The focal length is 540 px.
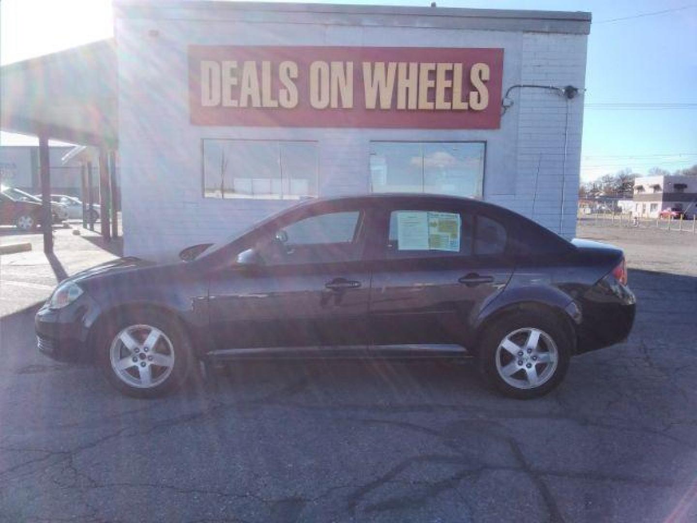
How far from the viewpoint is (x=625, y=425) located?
3818mm

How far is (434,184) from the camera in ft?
32.9

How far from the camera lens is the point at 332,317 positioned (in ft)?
13.4

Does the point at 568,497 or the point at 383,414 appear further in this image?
the point at 383,414

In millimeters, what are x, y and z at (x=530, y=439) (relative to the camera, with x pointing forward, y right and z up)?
(3562, 1206, -1180)

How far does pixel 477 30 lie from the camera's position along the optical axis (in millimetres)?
9469

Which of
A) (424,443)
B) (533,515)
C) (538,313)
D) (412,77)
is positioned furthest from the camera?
(412,77)

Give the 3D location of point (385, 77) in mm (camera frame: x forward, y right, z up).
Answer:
(9422, 640, 3215)

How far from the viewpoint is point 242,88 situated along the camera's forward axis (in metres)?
9.47

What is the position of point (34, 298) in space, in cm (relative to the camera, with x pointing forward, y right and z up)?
(796, -465, -55)

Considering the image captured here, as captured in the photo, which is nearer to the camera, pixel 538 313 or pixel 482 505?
pixel 482 505

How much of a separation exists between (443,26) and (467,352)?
23.5ft

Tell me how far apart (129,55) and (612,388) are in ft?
30.0

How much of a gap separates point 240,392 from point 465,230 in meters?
2.23

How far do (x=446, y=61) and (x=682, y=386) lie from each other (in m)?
6.73

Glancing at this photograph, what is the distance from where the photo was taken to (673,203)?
74188 millimetres

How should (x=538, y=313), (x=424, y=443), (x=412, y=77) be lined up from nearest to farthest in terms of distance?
(x=424, y=443) < (x=538, y=313) < (x=412, y=77)

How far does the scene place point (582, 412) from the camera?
13.3 feet

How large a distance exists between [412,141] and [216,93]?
3.59 meters

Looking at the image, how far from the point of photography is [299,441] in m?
3.51

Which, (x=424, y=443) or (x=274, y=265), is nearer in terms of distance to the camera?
(x=424, y=443)

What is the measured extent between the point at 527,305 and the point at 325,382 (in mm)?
1789

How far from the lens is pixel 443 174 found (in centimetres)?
999
